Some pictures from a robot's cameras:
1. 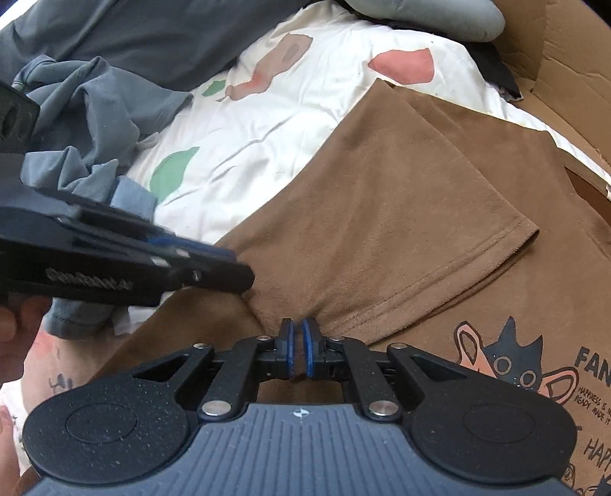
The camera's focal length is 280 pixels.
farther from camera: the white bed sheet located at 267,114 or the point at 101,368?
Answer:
The white bed sheet located at 267,114
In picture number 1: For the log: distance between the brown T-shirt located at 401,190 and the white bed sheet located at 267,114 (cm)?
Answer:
18.0 centimeters
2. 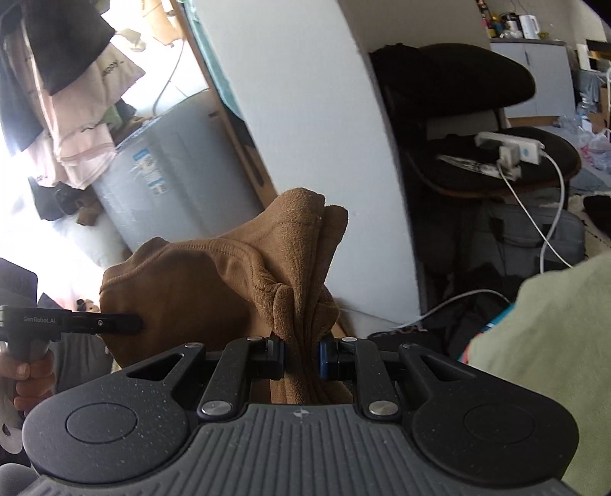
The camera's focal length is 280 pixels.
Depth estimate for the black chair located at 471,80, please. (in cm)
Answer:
67.0 centimeters
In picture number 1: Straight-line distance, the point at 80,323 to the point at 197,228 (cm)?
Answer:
12.9 centimeters
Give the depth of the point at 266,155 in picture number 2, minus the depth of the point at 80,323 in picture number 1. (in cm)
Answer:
35.0 centimeters
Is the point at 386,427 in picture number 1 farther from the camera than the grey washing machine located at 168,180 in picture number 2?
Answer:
No
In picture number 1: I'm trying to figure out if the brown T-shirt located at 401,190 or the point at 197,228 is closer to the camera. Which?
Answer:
The brown T-shirt located at 401,190
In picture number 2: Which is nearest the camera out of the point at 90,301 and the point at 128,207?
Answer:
The point at 128,207
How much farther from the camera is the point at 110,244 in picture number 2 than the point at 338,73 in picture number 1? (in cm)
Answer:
68.1 centimeters
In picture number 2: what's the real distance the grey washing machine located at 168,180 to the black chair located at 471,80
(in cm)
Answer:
99.3 centimeters
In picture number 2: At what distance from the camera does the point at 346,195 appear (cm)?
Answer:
52.8 centimeters
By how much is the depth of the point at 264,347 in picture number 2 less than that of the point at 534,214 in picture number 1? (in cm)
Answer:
6.7 centimeters
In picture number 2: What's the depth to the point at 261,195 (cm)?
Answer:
96.1 centimeters
